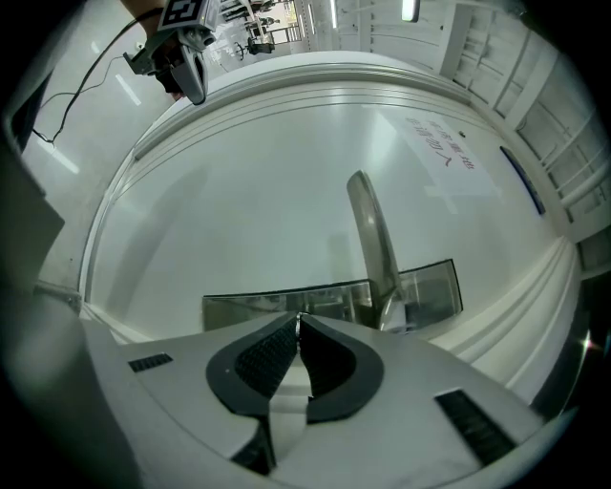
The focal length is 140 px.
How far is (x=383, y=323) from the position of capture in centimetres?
8.6

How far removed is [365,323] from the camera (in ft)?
0.437

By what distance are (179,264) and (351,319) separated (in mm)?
265

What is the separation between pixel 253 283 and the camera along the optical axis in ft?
0.552

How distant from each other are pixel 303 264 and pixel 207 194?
0.730 feet

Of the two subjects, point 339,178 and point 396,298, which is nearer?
point 396,298

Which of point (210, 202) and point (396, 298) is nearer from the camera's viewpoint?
point (396, 298)

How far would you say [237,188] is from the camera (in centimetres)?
22.5

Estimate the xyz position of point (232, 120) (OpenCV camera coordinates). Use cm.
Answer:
(-21.9, -37.3, 33.5)

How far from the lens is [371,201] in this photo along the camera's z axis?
106 mm

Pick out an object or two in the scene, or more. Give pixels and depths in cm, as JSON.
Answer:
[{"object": "door handle", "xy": [372, 239], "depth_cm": 10.2}, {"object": "lock plate", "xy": [430, 287], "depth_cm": 13.4}]

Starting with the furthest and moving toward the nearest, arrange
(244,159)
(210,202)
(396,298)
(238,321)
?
(244,159) → (210,202) → (238,321) → (396,298)

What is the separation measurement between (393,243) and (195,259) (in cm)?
28.1

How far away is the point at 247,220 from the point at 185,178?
24.1cm

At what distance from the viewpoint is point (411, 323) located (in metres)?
0.124

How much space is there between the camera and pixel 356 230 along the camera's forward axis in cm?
17.4

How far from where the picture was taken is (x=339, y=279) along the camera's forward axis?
6.21 inches

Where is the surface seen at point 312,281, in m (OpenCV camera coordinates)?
(0.010, 0.044, 0.161)
